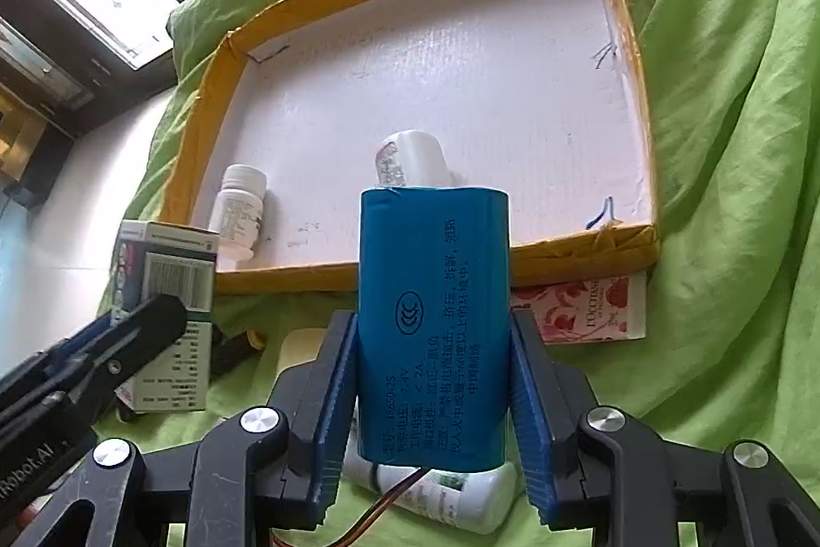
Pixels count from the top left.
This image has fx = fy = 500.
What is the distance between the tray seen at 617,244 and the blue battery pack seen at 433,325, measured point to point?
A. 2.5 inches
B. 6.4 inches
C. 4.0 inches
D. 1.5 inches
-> C.
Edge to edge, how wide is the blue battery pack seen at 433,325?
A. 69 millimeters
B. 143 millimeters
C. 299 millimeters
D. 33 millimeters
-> D.
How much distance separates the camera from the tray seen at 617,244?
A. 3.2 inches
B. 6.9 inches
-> B.
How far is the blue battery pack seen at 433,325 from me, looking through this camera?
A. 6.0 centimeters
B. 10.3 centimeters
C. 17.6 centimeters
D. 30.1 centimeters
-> B.
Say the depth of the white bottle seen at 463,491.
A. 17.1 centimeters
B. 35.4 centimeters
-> A.
